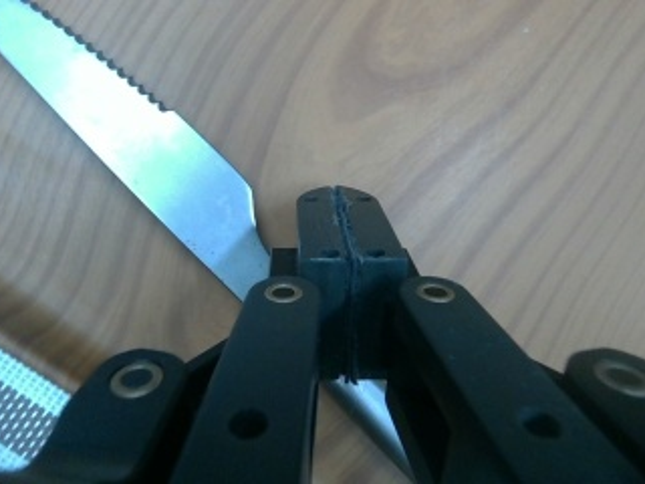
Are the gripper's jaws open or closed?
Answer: Closed
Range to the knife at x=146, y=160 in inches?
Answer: 4.0
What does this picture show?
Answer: A black robot gripper is over a metal knife with a serrated edge on a wood-grain surface, with part of a pale woven-looking item at the left edge.
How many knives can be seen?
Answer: One
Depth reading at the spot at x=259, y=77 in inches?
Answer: 4.3
